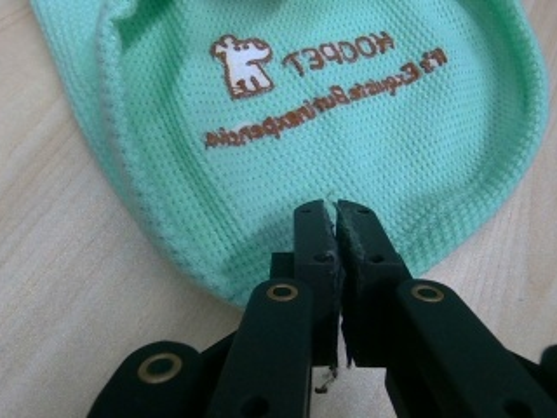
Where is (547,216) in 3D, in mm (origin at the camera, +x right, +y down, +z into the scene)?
(97, 3, 131)

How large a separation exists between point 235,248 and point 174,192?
2.0 centimetres

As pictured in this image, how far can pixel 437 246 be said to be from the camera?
3.93 inches

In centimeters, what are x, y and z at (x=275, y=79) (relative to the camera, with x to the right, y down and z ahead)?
(-0.1, -3.8, 11.1)

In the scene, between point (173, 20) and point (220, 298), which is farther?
point (173, 20)

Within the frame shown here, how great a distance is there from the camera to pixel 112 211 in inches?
4.29

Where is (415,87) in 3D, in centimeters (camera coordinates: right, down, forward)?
(4.5, -4.0, 12.3)

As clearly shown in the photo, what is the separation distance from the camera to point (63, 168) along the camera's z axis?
11.1cm

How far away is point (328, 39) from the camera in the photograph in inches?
4.76

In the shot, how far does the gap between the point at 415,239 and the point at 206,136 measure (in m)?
0.062

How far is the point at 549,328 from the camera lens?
118 mm

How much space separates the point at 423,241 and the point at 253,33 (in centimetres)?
7.9

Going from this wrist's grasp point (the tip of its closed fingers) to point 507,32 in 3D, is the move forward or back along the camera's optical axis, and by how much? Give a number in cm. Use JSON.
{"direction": "forward", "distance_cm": 2.8}

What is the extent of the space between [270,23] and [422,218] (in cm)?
7.5

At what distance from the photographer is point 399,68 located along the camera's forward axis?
0.124 metres

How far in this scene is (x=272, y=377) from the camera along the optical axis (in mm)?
52

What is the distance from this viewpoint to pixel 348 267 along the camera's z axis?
0.260 ft

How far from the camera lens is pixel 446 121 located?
12.0 cm

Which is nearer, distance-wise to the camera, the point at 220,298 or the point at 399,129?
the point at 220,298

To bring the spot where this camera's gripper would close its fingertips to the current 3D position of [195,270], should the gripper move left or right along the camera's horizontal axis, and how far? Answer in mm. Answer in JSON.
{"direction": "left", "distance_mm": 35}

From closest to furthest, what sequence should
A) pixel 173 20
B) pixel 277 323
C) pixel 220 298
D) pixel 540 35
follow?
pixel 277 323, pixel 220 298, pixel 173 20, pixel 540 35

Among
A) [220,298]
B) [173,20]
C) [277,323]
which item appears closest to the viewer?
[277,323]

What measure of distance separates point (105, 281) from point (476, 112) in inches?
5.05

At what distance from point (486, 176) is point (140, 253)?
0.106 metres

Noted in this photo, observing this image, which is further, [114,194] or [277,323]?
[114,194]

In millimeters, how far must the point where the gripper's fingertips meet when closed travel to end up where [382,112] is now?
41

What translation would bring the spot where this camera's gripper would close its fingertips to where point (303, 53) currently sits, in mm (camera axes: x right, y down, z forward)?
(-8, -56, 4)
